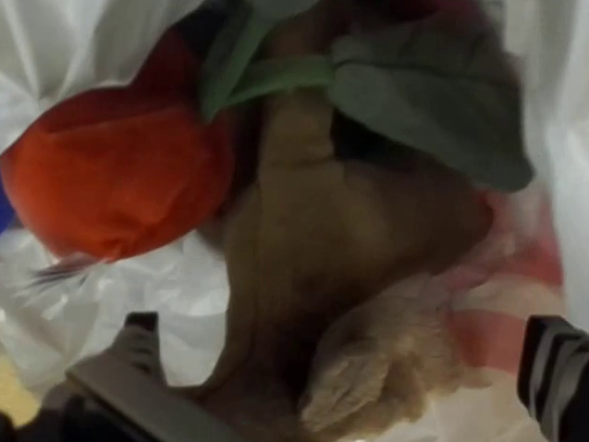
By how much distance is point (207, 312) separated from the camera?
25.2cm

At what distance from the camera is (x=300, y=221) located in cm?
22.8

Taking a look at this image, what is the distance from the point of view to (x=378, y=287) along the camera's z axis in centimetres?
24.3

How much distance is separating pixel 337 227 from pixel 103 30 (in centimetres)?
10.9

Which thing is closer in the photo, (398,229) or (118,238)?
(118,238)

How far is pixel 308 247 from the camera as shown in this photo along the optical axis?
0.232 m

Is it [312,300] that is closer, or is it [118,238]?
[118,238]

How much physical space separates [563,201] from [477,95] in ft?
0.138

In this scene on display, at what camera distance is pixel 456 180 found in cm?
25.3

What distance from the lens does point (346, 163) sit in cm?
23.2

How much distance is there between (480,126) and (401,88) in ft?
0.091

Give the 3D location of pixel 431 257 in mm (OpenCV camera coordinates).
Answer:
(48, 13, 250)

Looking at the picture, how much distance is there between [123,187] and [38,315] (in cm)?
8.0

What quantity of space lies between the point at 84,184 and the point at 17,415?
19.0cm

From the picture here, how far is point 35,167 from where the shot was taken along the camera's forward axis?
180mm

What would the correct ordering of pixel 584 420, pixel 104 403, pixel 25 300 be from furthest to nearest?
1. pixel 25 300
2. pixel 584 420
3. pixel 104 403

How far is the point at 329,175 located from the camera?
0.227 m

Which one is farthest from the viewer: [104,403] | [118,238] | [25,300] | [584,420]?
[25,300]

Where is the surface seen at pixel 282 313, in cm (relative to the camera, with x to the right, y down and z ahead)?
(-0.5, 3.2, 23.4)

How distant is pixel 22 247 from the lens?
9.03 inches

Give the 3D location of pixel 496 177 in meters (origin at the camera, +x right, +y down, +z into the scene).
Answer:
(0.063, -0.014, 0.225)

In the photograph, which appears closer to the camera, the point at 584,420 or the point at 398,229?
the point at 584,420

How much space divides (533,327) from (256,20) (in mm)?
104
